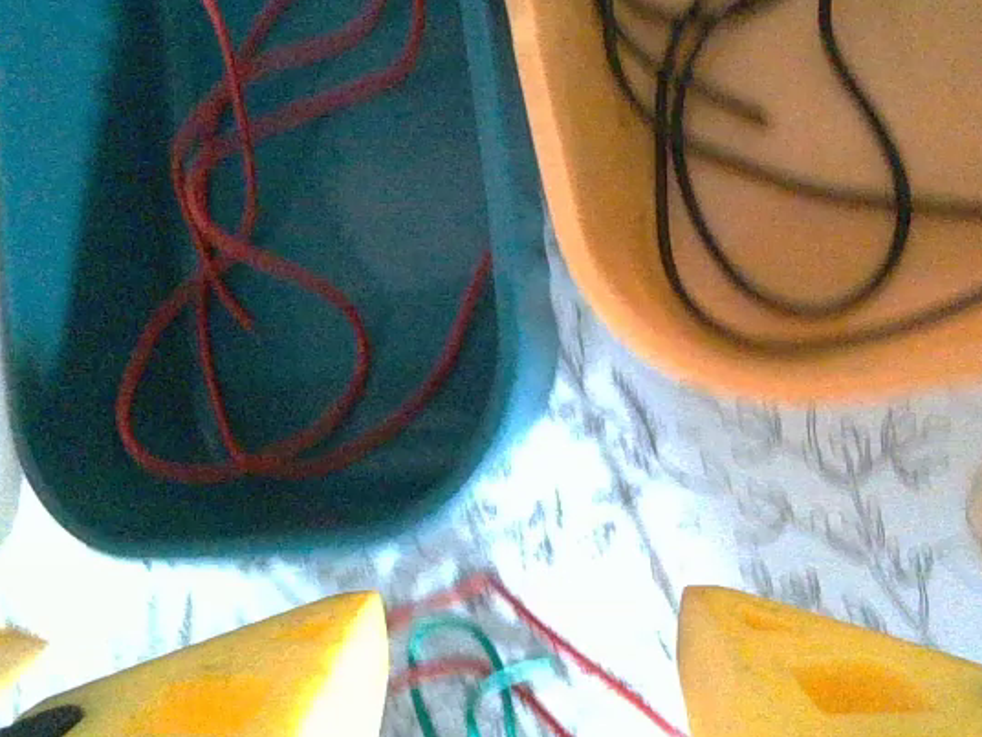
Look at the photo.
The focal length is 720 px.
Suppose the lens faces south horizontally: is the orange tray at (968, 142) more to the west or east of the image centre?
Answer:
West
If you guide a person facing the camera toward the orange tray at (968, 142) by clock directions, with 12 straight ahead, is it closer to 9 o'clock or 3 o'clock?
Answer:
9 o'clock
